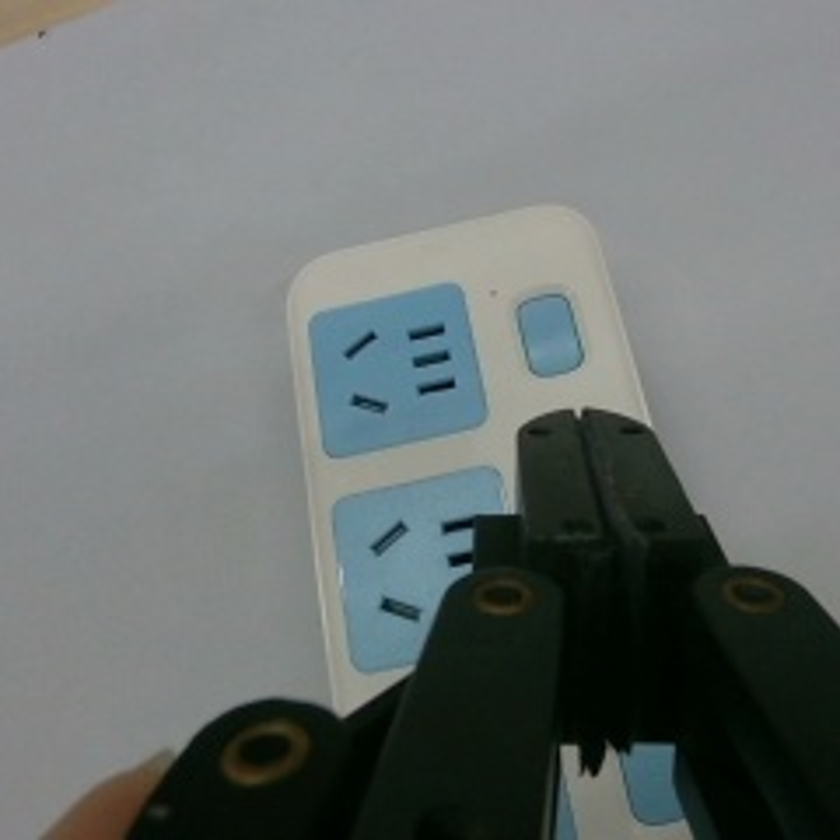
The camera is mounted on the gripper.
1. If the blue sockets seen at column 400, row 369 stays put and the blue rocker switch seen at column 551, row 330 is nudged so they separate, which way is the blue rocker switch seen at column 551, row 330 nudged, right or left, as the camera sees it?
Right.
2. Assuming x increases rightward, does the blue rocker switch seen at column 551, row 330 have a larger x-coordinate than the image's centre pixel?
Yes.
